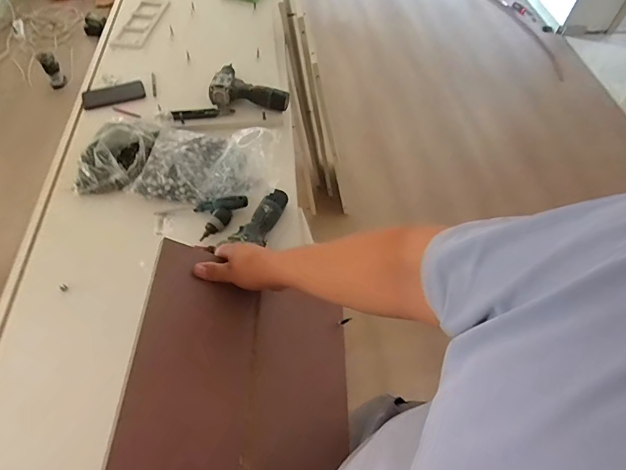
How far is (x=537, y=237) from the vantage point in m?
0.291

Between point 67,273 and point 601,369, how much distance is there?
0.917 meters

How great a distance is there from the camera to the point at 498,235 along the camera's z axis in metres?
0.322

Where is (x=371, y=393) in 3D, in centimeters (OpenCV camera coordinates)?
(20.7, 56.2, 145.9)

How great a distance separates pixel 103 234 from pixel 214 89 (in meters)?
0.472

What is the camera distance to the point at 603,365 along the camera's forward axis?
19.6cm

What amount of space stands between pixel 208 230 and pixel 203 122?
36.3 cm

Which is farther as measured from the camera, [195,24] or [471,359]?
[195,24]

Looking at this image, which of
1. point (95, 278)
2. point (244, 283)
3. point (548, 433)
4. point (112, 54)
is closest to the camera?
point (548, 433)

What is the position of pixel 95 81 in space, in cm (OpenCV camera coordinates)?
(-65.1, -45.8, 123.4)

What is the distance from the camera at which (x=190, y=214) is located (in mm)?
929

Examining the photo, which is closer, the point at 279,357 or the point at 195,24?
the point at 279,357

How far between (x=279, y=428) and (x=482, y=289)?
540 millimetres

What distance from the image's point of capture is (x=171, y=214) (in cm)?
92.9

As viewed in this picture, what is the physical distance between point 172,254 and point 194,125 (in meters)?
0.583

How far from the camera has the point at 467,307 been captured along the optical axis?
0.306 meters

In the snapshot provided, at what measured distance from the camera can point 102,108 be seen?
3.781 feet

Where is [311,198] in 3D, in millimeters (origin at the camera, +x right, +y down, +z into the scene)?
(-7, -164, 1832)

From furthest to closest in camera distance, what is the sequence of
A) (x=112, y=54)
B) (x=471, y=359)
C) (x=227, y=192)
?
(x=112, y=54)
(x=227, y=192)
(x=471, y=359)

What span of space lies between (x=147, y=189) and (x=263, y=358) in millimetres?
479

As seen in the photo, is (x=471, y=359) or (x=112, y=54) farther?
(x=112, y=54)

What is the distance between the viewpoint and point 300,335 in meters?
0.752

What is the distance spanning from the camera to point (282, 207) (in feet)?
2.991
